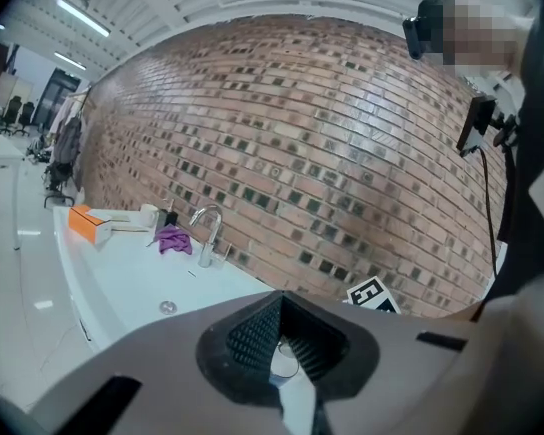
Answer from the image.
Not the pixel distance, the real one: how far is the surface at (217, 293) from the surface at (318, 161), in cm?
60.7 centimetres
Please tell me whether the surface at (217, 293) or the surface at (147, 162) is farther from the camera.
the surface at (147, 162)
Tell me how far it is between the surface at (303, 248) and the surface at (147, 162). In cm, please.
104.9 centimetres
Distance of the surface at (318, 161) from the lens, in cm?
53.3 centimetres
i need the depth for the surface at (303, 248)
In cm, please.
54.6 centimetres
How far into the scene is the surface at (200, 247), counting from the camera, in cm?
64.5 centimetres
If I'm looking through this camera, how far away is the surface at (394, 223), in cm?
46.1 centimetres
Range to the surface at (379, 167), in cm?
47.5 centimetres
